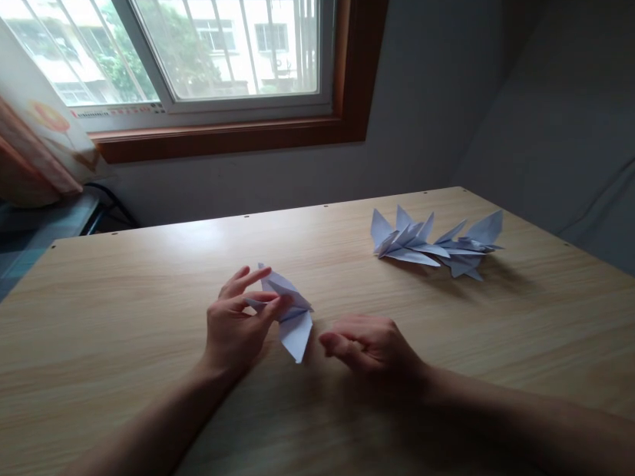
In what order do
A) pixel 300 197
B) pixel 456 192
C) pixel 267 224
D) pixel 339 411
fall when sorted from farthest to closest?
pixel 300 197 > pixel 456 192 > pixel 267 224 > pixel 339 411

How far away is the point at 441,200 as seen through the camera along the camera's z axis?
58.6 cm

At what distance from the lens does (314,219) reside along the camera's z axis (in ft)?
1.706

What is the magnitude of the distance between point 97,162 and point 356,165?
0.919m

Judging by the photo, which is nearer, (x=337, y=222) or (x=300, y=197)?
(x=337, y=222)

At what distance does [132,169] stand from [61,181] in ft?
0.760

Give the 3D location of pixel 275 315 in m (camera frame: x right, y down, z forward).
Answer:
(-0.046, 0.112, 0.261)

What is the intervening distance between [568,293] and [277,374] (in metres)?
0.419

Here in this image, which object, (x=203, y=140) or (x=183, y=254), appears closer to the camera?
(x=183, y=254)

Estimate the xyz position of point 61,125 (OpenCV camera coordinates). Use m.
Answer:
(-0.710, -0.414, 0.668)

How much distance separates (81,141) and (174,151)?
239mm

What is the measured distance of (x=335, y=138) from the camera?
0.947 m

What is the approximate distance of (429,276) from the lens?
0.383 meters

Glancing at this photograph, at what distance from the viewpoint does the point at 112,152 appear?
76.7cm

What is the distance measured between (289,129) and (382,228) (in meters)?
0.712

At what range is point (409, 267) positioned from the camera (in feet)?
1.310

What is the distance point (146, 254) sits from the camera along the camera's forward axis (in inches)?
16.56

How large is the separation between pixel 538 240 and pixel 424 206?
22.0 cm

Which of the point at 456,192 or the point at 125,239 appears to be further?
the point at 456,192

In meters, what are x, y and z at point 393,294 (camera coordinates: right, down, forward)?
(0.109, 0.108, 0.355)

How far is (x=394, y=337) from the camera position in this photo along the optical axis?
22.0 centimetres

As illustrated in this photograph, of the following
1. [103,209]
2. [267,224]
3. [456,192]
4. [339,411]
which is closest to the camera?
[339,411]

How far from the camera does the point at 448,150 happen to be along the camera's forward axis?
3.639 feet
